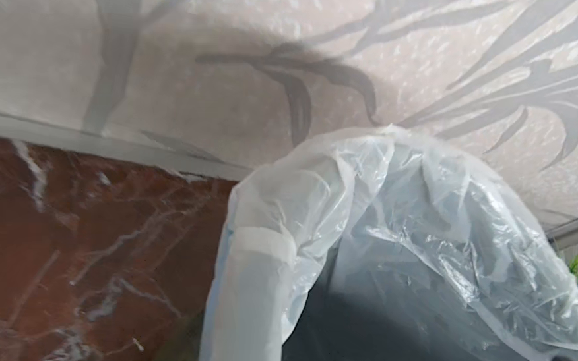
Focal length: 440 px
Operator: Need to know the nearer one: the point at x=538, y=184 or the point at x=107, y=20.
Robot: Comparing the point at x=538, y=184 and the point at x=107, y=20, the smaller distance from the camera belongs to the point at x=107, y=20.
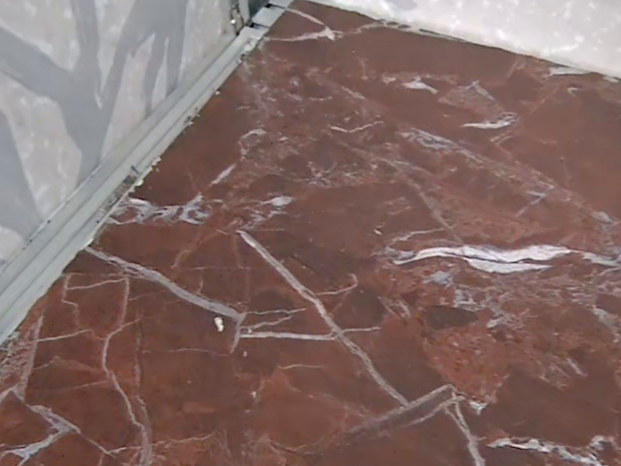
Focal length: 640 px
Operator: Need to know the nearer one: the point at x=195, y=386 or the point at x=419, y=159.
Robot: Comparing the point at x=195, y=386 and the point at x=419, y=159, the smaller distance from the camera belongs to the point at x=195, y=386.
